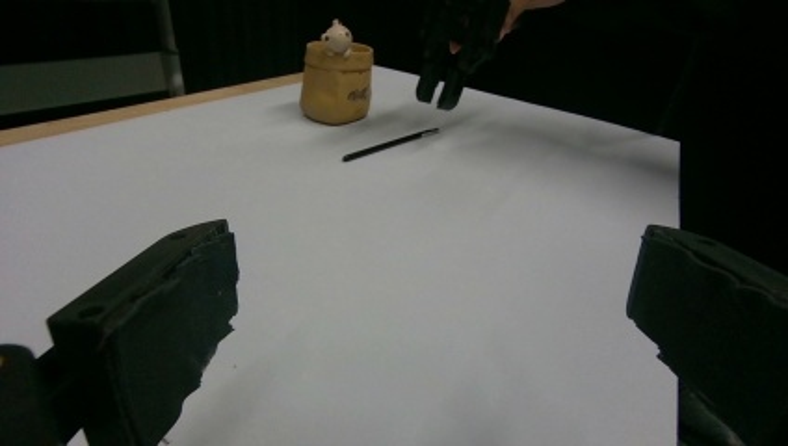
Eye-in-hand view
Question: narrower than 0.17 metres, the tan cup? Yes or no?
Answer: Yes

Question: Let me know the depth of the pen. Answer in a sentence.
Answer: The camera is 0.455 metres from the pen.

